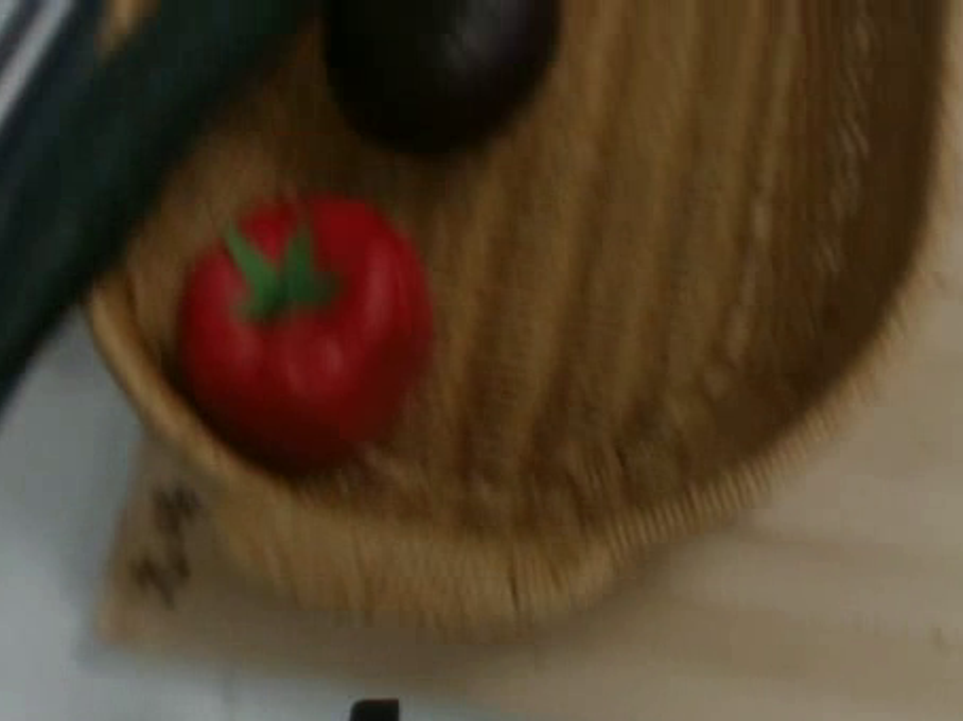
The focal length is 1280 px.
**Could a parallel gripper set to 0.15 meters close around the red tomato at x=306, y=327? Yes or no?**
Yes

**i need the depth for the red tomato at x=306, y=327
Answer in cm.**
It's roughly 38.6 centimeters from the lens.

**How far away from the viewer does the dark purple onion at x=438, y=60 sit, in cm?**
41.0 centimeters.

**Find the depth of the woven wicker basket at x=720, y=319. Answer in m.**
Its depth is about 0.428 meters.

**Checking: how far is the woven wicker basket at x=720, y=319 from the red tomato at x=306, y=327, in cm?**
I get 14.0 centimeters.

